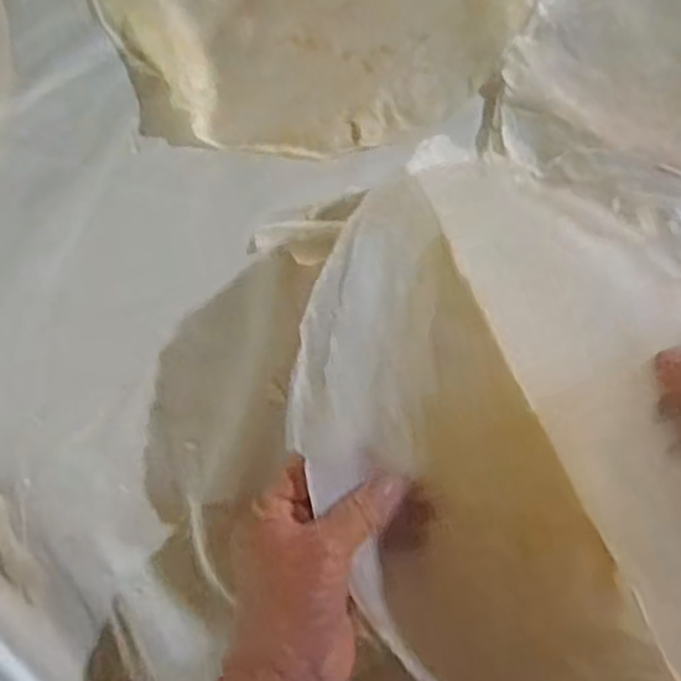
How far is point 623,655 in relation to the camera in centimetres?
41.7

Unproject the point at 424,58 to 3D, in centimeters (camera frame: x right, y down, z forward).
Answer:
(5.9, -19.9, 54.9)

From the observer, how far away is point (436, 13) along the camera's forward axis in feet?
1.81

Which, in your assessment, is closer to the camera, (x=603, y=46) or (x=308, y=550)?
(x=308, y=550)

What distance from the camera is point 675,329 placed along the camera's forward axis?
0.35 m

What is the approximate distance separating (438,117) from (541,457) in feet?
0.80

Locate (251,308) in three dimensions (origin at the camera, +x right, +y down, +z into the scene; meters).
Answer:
(-0.055, -0.022, 0.519)

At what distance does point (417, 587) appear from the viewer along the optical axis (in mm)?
427

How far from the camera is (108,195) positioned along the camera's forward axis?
1.775 ft

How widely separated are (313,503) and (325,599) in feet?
0.16

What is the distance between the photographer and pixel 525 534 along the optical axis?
426 millimetres

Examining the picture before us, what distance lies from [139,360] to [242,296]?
0.07m

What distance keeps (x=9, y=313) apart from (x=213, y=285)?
131 mm

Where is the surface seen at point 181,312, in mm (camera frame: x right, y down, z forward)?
(-100, -20, 522)

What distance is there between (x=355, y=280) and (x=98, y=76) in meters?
0.28

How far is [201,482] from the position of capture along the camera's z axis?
1.628 ft

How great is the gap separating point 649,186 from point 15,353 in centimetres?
41.8

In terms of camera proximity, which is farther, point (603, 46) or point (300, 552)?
point (603, 46)

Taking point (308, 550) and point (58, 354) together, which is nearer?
point (308, 550)

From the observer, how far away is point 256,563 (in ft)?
1.36

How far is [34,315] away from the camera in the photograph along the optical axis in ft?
1.74
